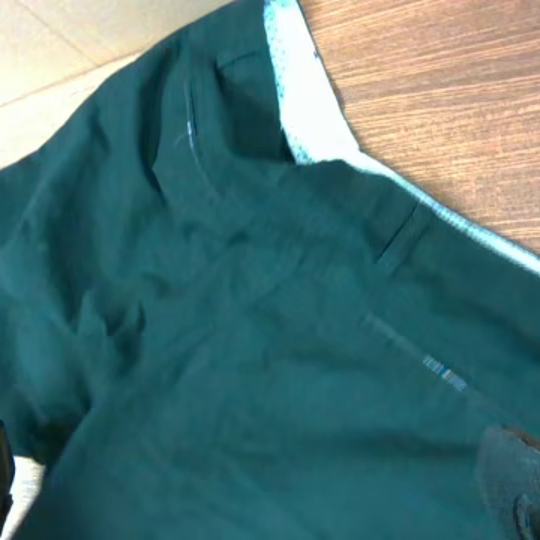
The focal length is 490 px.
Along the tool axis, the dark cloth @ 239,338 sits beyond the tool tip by twenty-two centimetres.
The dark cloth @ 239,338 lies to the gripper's left.
